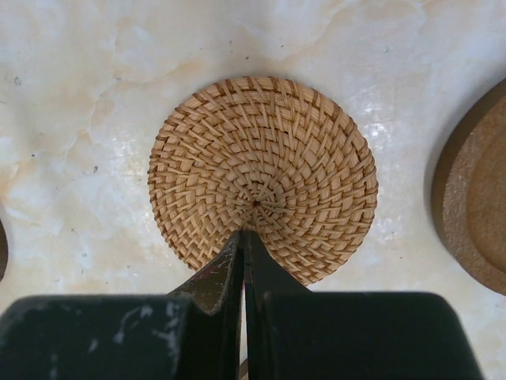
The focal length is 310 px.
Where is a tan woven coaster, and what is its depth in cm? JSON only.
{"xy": [261, 154], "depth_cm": 13.0}
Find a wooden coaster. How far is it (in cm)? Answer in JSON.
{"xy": [470, 176], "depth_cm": 12.3}
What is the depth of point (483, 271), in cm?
13.8
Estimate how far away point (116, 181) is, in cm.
15.4
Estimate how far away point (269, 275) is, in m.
0.089
